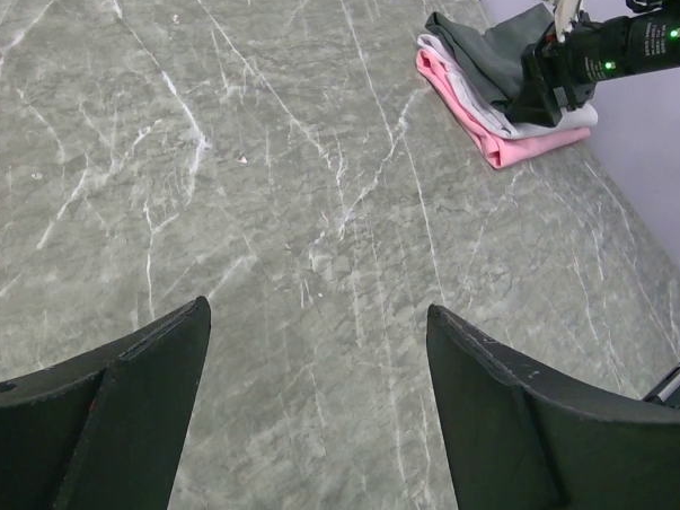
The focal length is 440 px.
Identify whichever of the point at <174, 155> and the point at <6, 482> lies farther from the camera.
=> the point at <174, 155>
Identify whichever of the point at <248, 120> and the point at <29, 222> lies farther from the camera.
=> the point at <248, 120>
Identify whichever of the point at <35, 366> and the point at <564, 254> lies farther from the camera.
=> the point at <564, 254>
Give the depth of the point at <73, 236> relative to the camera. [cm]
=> approx. 34.6 cm
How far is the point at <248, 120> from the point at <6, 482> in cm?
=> approx. 45.2 cm
